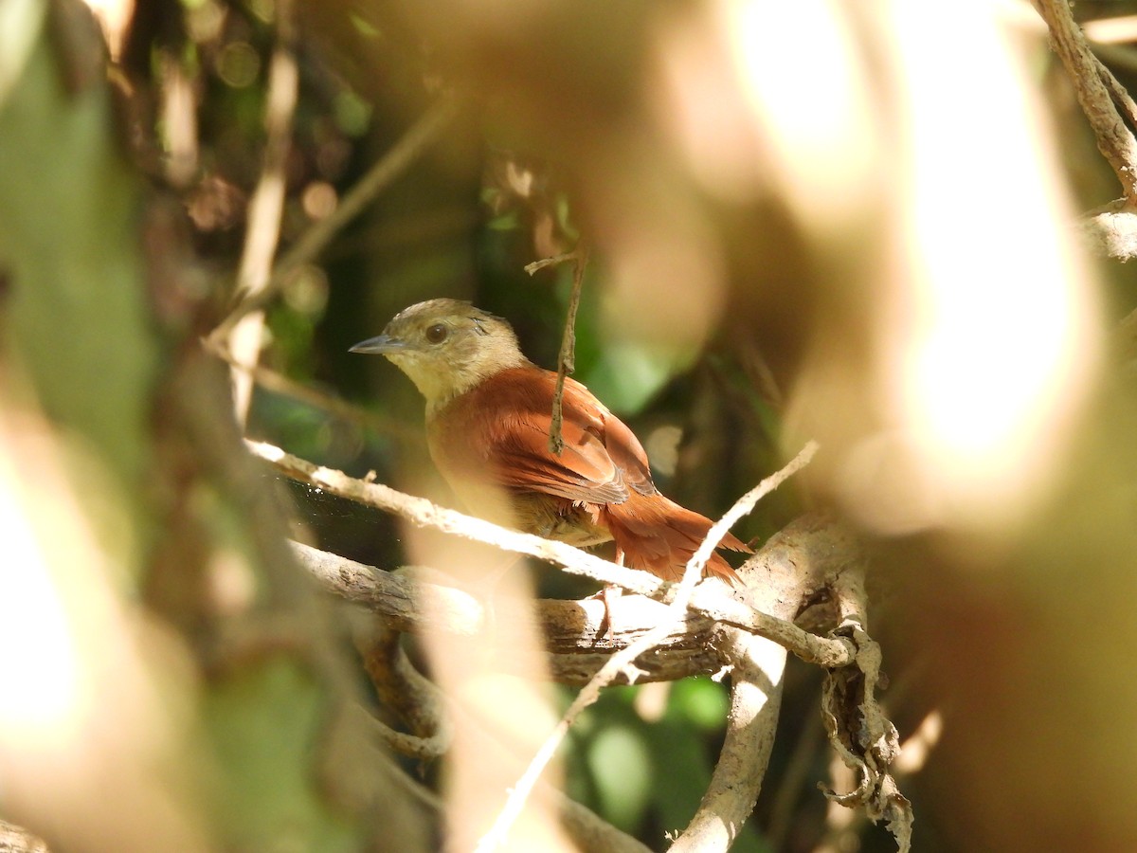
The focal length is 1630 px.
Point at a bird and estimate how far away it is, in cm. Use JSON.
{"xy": [517, 445], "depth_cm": 54.9}
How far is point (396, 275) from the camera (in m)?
0.66
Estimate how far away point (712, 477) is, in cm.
63.1
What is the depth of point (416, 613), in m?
0.47
